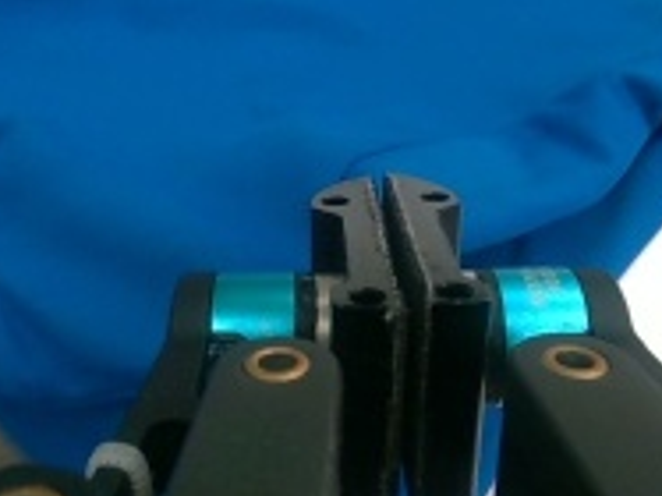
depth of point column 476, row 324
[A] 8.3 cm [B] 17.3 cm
A
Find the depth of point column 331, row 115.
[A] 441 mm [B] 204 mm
B
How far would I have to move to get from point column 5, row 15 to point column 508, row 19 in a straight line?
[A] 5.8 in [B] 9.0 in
A
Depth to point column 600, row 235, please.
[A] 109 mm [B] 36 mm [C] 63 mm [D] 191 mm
D
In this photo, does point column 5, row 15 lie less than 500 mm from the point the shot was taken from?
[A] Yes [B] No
A
